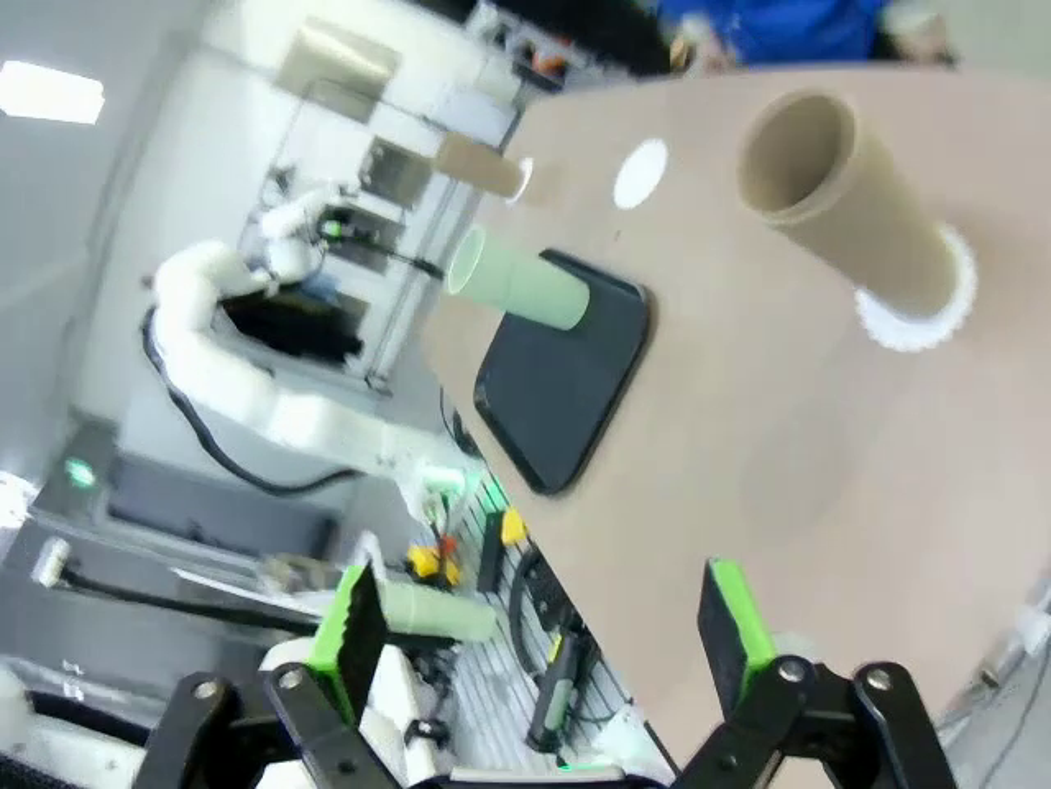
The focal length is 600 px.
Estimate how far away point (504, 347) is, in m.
0.878
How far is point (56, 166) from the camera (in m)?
2.156
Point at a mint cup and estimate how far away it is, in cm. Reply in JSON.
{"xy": [498, 275], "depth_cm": 64.9}
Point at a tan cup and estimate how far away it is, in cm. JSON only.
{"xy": [818, 156], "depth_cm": 31.1}
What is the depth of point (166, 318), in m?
0.948
